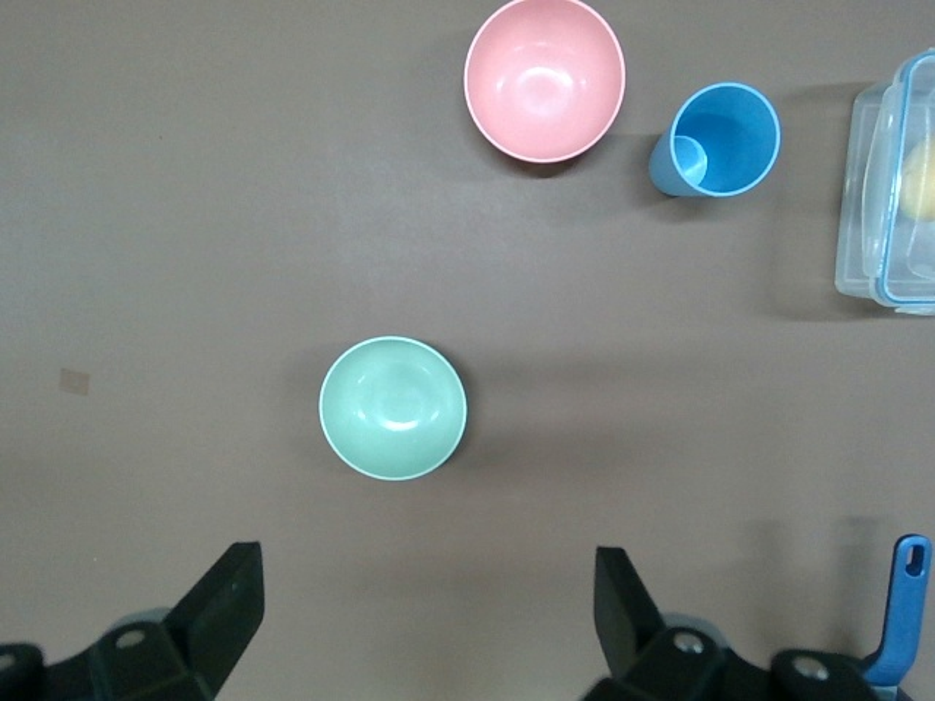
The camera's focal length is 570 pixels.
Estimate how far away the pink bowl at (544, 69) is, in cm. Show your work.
Real size ≈ 13.7 cm
Opposite edges: (465, 81), (624, 81)
Size in pixels = 624 − 465 = 159 px
Depth = focal length × real size ÷ size in pixels = 570 × 13.7 ÷ 159 = 49.1 cm
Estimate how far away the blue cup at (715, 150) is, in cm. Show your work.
Real size ≈ 9.6 cm
Opposite edges: (715, 83), (715, 196)
Size in pixels = 196 − 83 = 113 px
Depth = focal length × real size ÷ size in pixels = 570 × 9.6 ÷ 113 = 48.4 cm
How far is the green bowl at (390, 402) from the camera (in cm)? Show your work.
Real size ≈ 13.6 cm
Opposite edges: (319, 408), (466, 408)
Size in pixels = 466 − 319 = 147 px
Depth = focal length × real size ÷ size in pixels = 570 × 13.6 ÷ 147 = 52.7 cm
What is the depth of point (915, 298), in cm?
47.1
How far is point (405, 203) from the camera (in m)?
0.543
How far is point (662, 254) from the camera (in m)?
0.545
